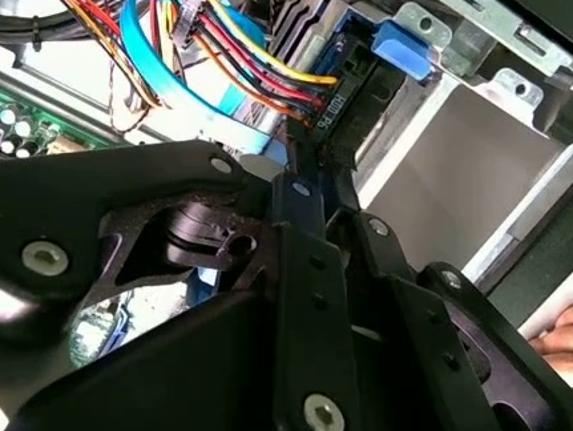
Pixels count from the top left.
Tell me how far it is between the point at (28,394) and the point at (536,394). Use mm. 83 mm.
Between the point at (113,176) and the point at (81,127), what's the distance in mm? 227 mm.
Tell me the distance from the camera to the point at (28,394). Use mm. 65 mm.
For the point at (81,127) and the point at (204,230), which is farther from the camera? The point at (81,127).
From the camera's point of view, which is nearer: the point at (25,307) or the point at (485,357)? The point at (25,307).
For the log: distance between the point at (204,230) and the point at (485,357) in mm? 63 mm.
